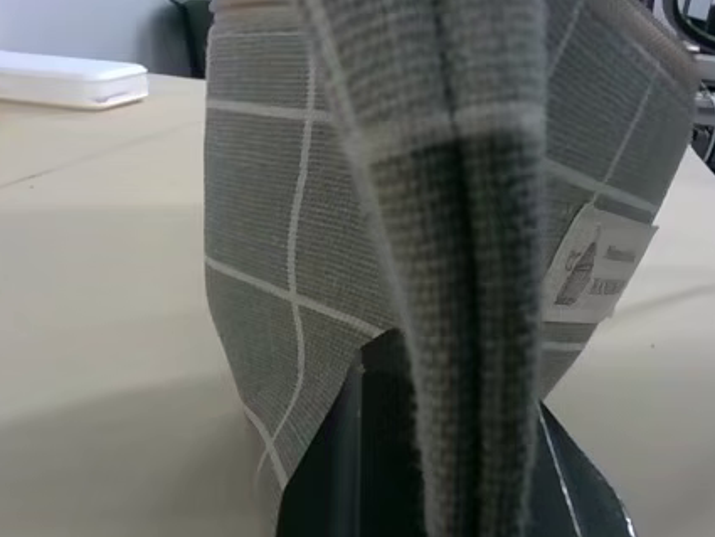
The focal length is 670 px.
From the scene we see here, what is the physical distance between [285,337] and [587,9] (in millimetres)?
74

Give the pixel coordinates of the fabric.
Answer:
(413, 159)

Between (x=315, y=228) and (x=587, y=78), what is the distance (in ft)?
0.168

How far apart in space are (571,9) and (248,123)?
5.8cm

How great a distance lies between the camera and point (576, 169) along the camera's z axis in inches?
4.67

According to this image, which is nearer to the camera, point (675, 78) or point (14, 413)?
point (675, 78)

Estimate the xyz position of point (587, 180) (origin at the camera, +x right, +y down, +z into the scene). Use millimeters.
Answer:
(42, -16, 122)

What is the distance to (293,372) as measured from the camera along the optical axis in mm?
121

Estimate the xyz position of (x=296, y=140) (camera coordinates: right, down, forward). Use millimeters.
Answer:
(-10, -22, 115)

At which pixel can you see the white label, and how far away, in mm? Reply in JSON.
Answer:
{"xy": [598, 266], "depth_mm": 139}

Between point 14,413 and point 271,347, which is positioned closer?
point 271,347

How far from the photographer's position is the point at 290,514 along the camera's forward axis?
0.066 meters

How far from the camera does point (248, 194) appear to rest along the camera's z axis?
127 mm

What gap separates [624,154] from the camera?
12.6 centimetres

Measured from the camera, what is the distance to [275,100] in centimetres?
11.7

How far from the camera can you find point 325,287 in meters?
0.112

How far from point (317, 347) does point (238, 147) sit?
41 millimetres

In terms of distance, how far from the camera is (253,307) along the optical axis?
0.129 m
